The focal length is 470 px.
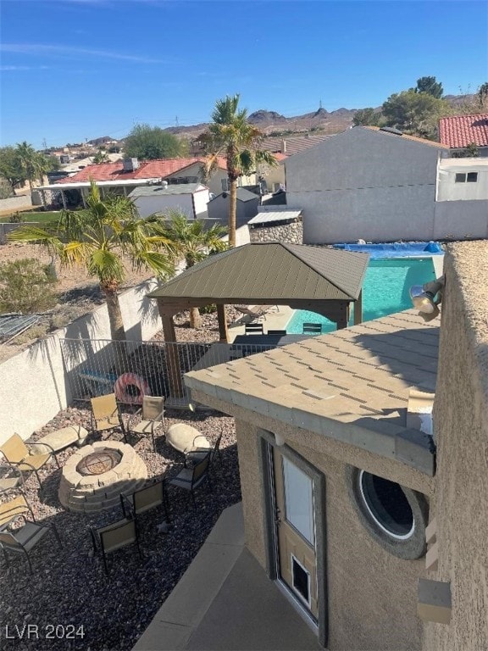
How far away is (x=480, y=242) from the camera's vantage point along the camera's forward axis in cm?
428

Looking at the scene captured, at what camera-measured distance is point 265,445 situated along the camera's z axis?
21.2 feet

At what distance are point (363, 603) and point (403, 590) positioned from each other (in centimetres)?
92

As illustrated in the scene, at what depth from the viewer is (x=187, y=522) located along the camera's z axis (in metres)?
9.04

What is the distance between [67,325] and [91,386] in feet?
7.10

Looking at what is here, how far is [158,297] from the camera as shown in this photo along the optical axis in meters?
13.2

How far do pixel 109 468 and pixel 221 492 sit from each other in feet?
8.11

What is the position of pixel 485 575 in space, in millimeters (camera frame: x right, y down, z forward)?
(827, 859, 1607)

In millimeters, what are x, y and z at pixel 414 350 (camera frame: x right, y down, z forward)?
(2215, 324, 6078)

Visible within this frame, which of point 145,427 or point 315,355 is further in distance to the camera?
point 145,427

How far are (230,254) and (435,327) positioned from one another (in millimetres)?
7953

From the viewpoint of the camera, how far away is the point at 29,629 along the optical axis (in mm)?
7262

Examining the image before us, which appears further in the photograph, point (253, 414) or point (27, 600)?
point (27, 600)

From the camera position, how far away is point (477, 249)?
3.95 metres

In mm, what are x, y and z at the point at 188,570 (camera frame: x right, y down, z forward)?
(-930, 4096, 7852)

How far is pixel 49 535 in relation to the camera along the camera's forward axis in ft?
29.5

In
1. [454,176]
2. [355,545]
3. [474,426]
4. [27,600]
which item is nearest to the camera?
[474,426]

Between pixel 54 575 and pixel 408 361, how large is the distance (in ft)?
22.8

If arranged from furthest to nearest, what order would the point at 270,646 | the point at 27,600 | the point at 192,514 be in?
the point at 192,514, the point at 27,600, the point at 270,646

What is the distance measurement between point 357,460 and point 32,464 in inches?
354

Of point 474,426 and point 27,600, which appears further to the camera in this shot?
point 27,600

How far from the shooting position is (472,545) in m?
1.86

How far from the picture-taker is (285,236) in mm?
32062
